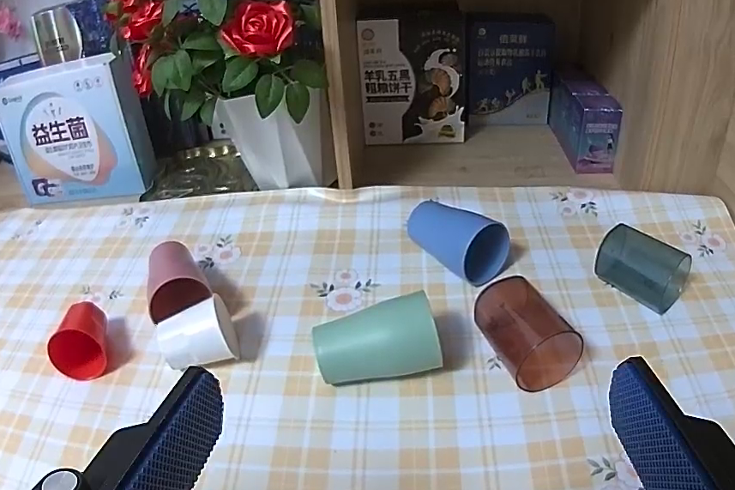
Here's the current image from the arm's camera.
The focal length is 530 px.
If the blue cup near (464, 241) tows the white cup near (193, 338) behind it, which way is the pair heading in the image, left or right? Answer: right
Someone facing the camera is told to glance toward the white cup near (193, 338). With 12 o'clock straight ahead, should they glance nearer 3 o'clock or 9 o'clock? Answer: 3 o'clock
